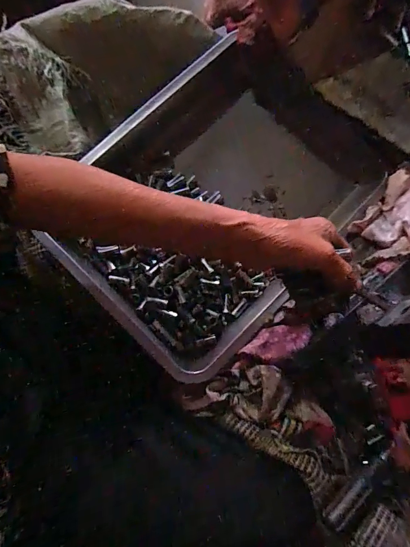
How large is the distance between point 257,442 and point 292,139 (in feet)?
1.225

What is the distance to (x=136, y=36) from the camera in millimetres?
500

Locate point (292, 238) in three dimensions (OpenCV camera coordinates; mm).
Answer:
(73, -29, 311)

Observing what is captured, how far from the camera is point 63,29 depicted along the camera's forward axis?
486 millimetres

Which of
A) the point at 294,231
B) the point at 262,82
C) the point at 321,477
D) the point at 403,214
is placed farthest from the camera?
the point at 262,82

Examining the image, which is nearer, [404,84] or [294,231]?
[294,231]

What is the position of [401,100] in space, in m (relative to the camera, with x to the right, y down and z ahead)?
(0.237, -0.208, 0.449)

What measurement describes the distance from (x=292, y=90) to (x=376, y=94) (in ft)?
0.327

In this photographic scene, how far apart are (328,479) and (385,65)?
1.557 ft

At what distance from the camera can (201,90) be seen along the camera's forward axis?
1.561 ft

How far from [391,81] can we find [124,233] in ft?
1.216

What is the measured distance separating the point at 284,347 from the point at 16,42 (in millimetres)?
485

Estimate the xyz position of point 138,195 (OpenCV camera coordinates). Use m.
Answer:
(-0.055, -0.064, 0.305)

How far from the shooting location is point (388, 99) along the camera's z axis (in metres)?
0.450

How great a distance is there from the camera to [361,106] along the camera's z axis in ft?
1.482

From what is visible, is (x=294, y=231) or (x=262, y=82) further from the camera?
(x=262, y=82)

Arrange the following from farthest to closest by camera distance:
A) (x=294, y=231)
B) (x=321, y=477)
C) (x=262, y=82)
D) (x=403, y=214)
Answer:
(x=262, y=82) → (x=403, y=214) → (x=321, y=477) → (x=294, y=231)

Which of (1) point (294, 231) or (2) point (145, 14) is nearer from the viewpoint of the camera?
(1) point (294, 231)

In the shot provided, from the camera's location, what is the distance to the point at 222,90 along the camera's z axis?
1.574 feet

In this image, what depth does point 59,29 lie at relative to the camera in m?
0.485

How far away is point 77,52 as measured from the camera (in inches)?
19.94

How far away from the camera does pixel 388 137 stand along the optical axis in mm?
449

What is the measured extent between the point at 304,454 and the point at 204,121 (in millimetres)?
409
